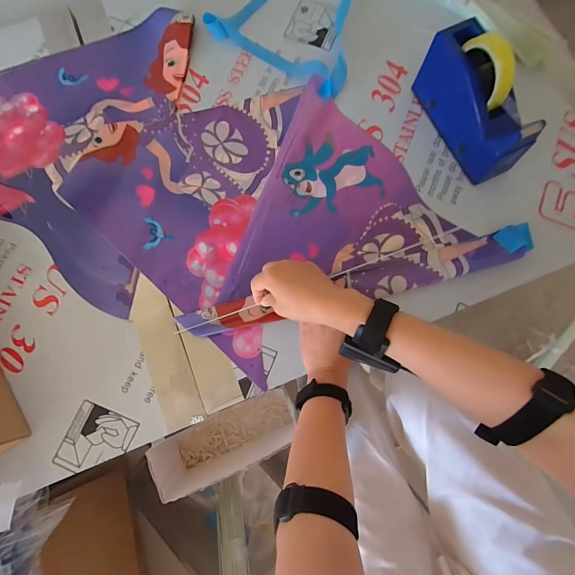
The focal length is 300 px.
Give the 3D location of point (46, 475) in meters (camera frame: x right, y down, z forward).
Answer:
(-0.328, 0.258, 0.416)

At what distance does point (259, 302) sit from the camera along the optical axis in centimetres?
42.9

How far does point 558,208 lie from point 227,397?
1.952ft

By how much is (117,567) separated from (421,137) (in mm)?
1060

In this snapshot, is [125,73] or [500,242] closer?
[500,242]

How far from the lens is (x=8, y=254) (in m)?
0.503

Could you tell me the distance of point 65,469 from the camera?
0.427 m

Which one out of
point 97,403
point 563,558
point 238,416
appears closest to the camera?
point 563,558

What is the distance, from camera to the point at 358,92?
1.794 ft

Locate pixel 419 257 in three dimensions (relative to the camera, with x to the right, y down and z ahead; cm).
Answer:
(20.2, -4.5, 45.8)

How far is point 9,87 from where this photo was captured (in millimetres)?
569

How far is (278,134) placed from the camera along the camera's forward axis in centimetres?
52.8

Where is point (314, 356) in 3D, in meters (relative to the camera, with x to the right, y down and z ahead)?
(0.038, 0.094, 0.408)

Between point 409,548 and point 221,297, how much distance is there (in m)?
0.407

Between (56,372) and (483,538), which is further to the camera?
(56,372)

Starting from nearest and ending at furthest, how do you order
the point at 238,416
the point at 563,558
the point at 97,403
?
the point at 563,558 → the point at 97,403 → the point at 238,416

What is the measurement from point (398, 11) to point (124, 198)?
60.5cm

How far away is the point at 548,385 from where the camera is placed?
9.28 inches

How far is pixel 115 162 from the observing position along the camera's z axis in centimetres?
51.9

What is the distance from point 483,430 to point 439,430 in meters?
0.086

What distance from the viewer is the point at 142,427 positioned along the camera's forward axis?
431mm

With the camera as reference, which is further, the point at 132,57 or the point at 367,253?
the point at 132,57

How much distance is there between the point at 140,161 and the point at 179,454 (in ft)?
1.630
